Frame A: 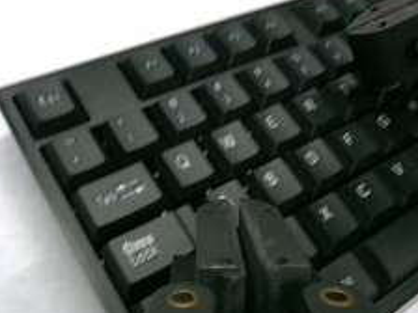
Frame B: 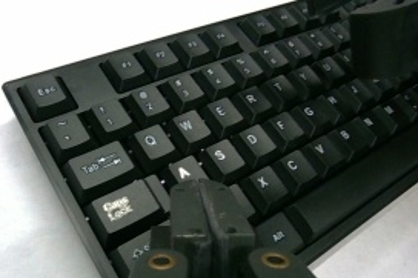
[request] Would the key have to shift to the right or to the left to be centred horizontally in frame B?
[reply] right
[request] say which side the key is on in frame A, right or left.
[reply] left
